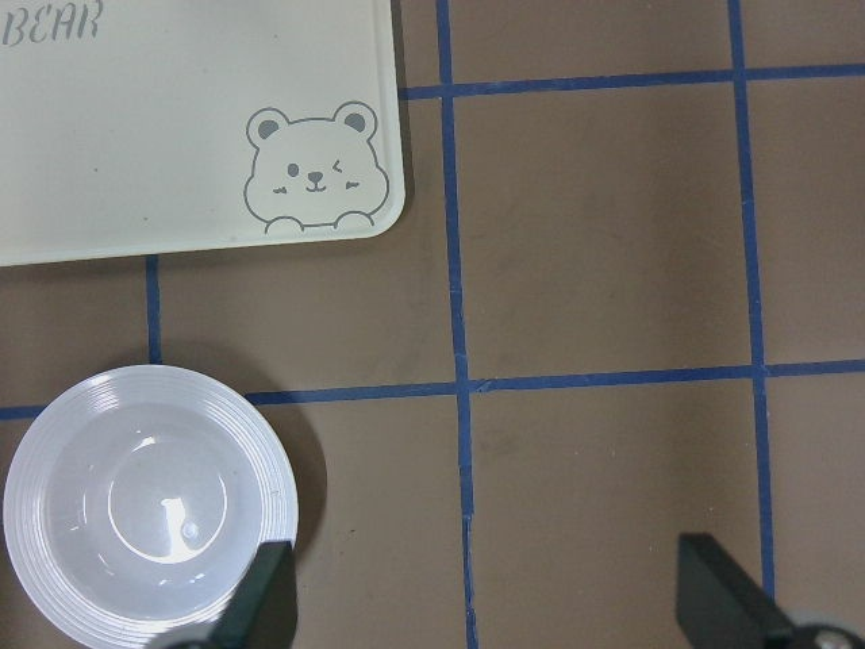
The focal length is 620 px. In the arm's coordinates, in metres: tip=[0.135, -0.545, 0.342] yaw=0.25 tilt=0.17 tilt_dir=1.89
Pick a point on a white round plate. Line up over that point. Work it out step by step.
White round plate: pixel (152, 480)
Spot straight below the gripper: (457, 427)
Offset right in the image ~ -0.245 m
Offset up in the image ~ -0.039 m
Image right, in the arm's axes = (cos(yaw), sin(yaw)) = (cos(0.25), sin(0.25)) = (0.969, 0.247)
Image up, in the arm's axes = (-sin(yaw), cos(yaw)) = (-0.247, 0.969)
Move = offset right * image right + offset up * image up = -0.245 * (0.969, 0.247) + (-0.039) * (-0.247, 0.969) = (-0.228, -0.098) m
Target = tip + move = (0.135, -0.545) + (-0.228, -0.098) = (-0.093, -0.643) m
Distance to move = sqrt((-0.228)**2 + (-0.098)**2) = 0.248 m
Lined up to begin with (within 0.02 m)? 0.248 >= 0.02, so no
